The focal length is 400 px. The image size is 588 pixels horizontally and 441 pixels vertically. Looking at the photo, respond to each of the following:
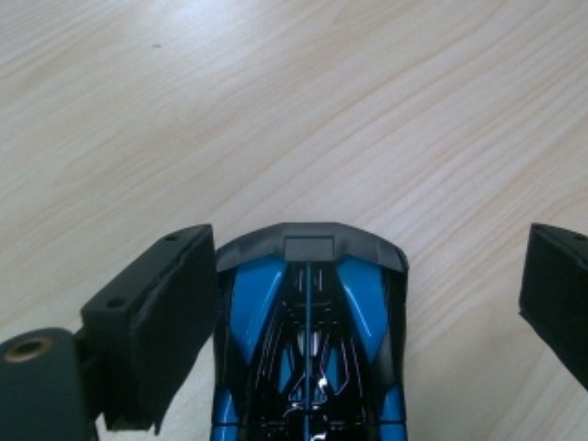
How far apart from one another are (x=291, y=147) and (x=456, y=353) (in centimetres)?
11.7

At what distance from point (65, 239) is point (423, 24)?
0.697ft

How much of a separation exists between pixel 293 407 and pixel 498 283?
0.100 meters

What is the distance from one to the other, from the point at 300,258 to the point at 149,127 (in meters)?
0.112

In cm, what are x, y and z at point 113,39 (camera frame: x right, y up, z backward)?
(-9.7, 9.8, -22.3)

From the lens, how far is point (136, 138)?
198 millimetres

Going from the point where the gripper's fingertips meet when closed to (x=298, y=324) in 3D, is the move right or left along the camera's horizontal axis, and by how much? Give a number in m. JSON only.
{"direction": "left", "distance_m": 0.019}

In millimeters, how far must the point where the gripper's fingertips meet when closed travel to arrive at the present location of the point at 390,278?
28

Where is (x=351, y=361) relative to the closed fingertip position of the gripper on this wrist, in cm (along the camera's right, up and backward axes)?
(-0.2, -3.9, -1.5)

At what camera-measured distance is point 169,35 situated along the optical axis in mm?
222

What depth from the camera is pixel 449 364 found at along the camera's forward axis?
151 millimetres

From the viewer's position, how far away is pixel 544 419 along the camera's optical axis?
14.2cm

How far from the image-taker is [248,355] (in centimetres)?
12.8

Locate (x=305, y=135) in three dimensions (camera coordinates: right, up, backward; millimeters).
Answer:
(6, 42, -195)

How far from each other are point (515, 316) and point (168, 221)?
154 millimetres

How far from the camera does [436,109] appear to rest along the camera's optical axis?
19.6 cm

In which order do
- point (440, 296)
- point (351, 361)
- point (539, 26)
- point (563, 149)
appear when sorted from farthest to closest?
1. point (539, 26)
2. point (563, 149)
3. point (440, 296)
4. point (351, 361)

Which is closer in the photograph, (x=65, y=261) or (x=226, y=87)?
(x=65, y=261)

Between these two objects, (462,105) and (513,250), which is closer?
(513,250)

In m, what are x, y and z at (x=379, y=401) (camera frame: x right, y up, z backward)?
(0.027, -0.057, -0.122)

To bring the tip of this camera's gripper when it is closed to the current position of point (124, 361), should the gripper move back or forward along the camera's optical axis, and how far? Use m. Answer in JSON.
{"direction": "back", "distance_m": 0.048}

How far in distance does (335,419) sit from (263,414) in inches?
0.87

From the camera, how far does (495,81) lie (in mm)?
201

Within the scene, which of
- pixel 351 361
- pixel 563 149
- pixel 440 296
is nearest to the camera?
pixel 351 361

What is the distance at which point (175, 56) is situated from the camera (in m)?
0.217

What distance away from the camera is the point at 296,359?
127 millimetres

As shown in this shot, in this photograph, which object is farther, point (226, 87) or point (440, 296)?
point (226, 87)
